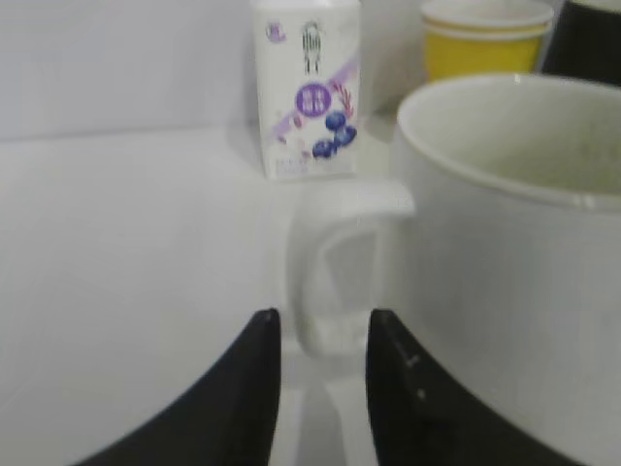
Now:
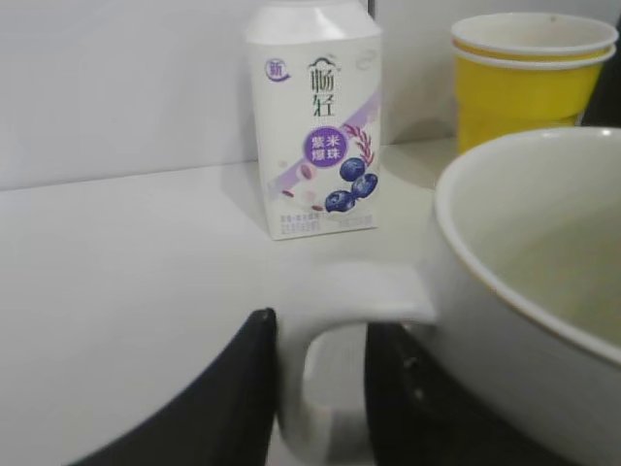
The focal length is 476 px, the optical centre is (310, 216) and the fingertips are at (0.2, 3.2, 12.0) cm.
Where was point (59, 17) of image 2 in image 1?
out of view
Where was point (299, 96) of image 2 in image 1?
[293, 55]
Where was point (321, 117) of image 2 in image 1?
[310, 75]
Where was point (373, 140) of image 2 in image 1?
[352, 96]
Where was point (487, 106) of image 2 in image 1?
[448, 71]
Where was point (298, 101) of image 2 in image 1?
[292, 60]
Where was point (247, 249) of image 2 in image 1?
[248, 186]
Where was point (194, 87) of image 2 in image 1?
[205, 55]
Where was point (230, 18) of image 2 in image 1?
out of view
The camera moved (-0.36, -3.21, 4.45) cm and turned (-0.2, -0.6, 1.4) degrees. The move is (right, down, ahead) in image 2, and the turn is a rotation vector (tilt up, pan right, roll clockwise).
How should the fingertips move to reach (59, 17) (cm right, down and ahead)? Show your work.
Same point in image 1: out of view, so can't triangulate
Depth ≈ 24.6 cm
Right of the camera ≈ -12.8 cm
Down from the camera ≈ -10.2 cm
From the fingertips = (right, down, depth) - fingertips = (-12.8, -10.2, 24.6) - (0.2, 3.2, 12.0) = (-13.0, -13.4, 12.6) cm
Is that point where the fingertips would close? no
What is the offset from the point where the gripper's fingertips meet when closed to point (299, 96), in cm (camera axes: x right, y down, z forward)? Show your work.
Same point in image 1: (293, 55)
Lens distortion: small
With the camera's turn undone = (293, 55) rotated by (0.2, 0.6, -1.4) degrees = (294, 54)
Shift in y = 54 - 96 = -42 px
Pixels from centre = 54 - 216 = -162 px
Depth = (focal length × move down - pixels from centre × move ahead) / shift = (476 × (-3.21) - (-162) × 4.45) / (-42) = (-1527.96 - (-720.9)) / (-42) = -807.06 / (-42) = 19.2 cm
Right of the camera = (x - centre x) × depth / focal length = (299 - 310) × 19.2 / 476 = -0.4 cm
Down from the camera = (y - centre y) × depth / focal length = (96 - 216) × 19.2 / 476 = -4.8 cm
From the fingertips = (right, down, depth) - fingertips = (-0.4, -4.8, 19.2) - (0.2, 3.2, 12.0) = (-0.6, -8.0, 7.2) cm
Is that point where the fingertips would close? no
